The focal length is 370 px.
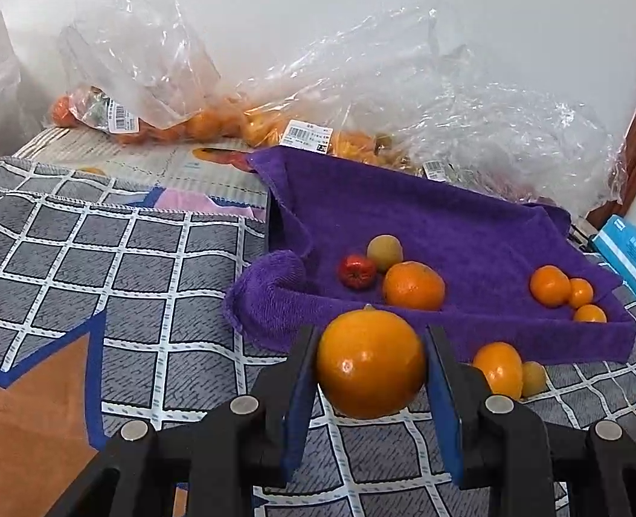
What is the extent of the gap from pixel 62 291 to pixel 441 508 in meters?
0.23

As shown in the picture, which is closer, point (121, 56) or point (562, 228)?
point (121, 56)

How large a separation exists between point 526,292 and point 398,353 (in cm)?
25.9

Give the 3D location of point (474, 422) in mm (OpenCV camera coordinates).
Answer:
(33, 37, 70)

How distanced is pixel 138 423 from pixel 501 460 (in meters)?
0.08

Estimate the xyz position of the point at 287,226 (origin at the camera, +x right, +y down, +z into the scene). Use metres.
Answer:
(-0.022, -0.022, 0.256)

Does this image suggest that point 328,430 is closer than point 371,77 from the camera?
Yes

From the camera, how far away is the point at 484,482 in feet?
0.20

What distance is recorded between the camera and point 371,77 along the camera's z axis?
0.40 m

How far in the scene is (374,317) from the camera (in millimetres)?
107

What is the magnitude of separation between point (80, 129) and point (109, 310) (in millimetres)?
283

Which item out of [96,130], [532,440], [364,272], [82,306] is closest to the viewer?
[532,440]

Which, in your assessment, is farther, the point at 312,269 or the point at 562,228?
the point at 562,228

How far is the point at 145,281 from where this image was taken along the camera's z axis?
0.681 feet

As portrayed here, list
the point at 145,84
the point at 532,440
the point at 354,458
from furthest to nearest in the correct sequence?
the point at 145,84
the point at 354,458
the point at 532,440

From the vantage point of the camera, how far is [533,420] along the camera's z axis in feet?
0.21

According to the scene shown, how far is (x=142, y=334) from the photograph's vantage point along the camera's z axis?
0.580 feet

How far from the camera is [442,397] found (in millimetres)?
85

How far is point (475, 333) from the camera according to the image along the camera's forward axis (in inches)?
8.01

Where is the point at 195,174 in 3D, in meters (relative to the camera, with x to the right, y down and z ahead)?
(-0.115, -0.076, 0.326)

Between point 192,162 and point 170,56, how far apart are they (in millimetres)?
112

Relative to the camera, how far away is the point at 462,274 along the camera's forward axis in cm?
29.7

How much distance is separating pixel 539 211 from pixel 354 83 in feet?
0.91
